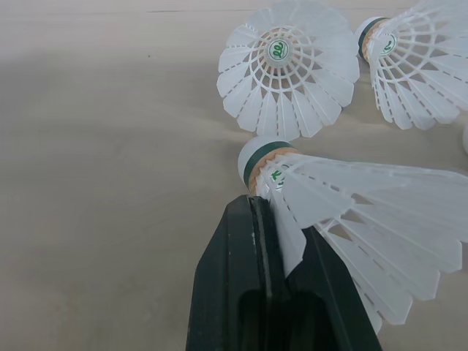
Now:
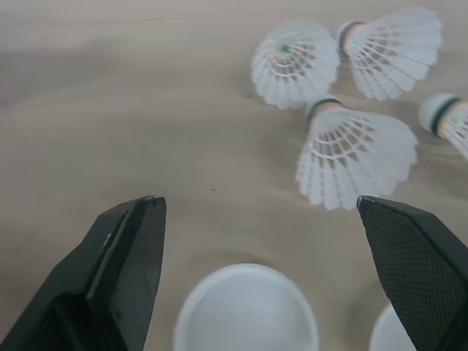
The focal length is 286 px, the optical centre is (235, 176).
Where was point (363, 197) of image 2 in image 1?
on the gripper
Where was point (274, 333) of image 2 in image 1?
out of view
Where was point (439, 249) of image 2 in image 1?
on the gripper
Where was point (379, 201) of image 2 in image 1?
on the gripper
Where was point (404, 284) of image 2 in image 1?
on the gripper
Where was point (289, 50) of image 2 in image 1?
moved
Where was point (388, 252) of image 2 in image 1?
on the gripper
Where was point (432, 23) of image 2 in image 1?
out of view
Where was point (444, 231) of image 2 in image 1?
on the gripper
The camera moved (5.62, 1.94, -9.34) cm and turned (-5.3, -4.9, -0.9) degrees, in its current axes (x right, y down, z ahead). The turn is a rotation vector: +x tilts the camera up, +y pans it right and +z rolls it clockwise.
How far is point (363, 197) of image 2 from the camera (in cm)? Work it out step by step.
Match in image 1: it moves with the camera, so can't triangulate
Estimated depth ≈ 10.0 cm
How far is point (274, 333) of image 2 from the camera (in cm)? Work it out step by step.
Match in image 1: out of view, so can't triangulate
Estimated depth ≈ 12.9 cm
